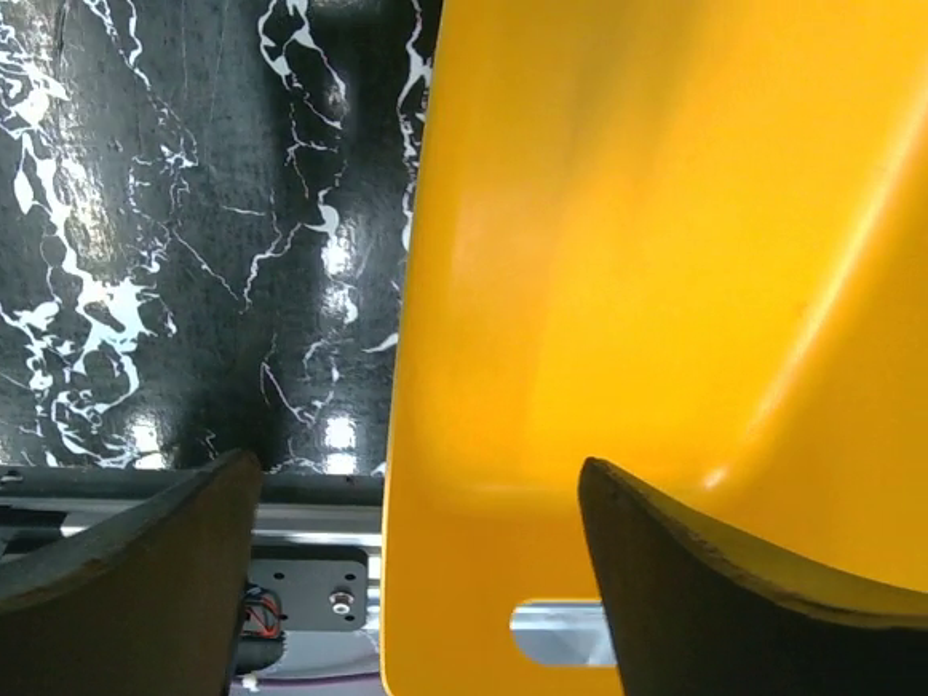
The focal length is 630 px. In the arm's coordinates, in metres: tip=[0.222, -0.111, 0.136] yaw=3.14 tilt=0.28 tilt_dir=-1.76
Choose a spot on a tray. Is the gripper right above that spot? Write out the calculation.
Tray: pixel (657, 321)
Going straight down, the gripper lands at: (401, 263)
Error right in the image ≈ 0.112 m
Error up in the image ≈ -0.031 m
Image right, in the arm's axes = (cos(yaw), sin(yaw)) = (cos(3.14), sin(3.14)) = (-1.000, 0.002)
Image up, in the arm's axes = (-sin(yaw), cos(yaw)) = (-0.002, -1.000)
Move = error right × image right + error up × image up = 0.112 × (-1.000, 0.002) + (-0.031) × (-0.002, -1.000) = (-0.112, 0.031) m
Target = tip + move = (0.222, -0.111) + (-0.112, 0.031) = (0.110, -0.080) m
Length of the move = √((-0.112)² + 0.031²) = 0.116 m
Lined up (within 0.02 m)? 0.116 ≥ 0.02, so no
